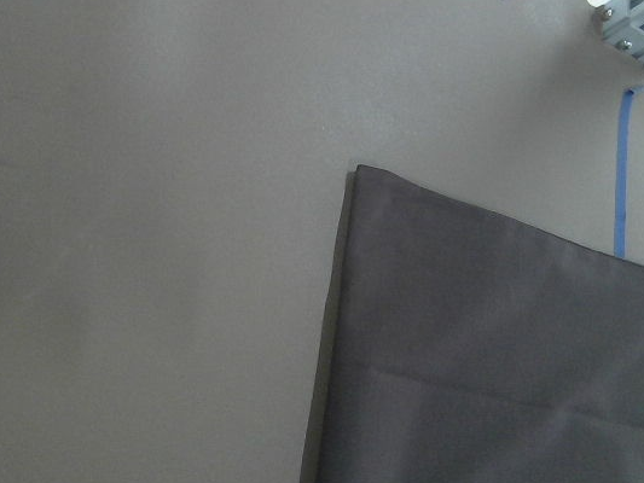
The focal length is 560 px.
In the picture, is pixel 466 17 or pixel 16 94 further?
pixel 466 17

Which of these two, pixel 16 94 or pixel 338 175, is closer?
pixel 16 94

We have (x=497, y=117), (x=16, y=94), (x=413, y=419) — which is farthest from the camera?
(x=497, y=117)

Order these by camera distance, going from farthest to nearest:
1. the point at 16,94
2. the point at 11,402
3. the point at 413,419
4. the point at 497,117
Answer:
the point at 497,117
the point at 413,419
the point at 16,94
the point at 11,402

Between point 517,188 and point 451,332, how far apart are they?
11.1 centimetres

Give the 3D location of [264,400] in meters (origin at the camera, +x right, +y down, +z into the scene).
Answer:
(-0.027, 0.073, 0.257)

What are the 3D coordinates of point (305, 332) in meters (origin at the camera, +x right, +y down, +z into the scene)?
(-0.008, 0.044, 0.273)

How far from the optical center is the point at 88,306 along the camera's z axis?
233 mm

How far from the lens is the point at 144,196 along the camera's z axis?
254 mm

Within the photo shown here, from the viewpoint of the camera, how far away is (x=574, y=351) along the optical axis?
13.59 inches

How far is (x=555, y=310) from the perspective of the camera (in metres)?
0.346

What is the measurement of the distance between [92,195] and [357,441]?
16.6 centimetres

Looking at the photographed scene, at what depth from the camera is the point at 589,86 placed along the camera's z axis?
412mm

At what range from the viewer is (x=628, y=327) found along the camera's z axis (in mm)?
371

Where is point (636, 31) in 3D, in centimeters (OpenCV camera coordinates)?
(22.7, -15.2, 41.2)

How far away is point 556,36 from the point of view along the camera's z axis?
16.07 inches

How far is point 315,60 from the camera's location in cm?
31.3

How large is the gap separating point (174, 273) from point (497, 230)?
0.194 meters

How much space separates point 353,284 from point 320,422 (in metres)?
0.069

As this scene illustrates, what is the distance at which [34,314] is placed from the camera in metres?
0.224

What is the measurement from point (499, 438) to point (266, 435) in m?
0.133

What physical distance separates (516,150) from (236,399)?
0.780ft
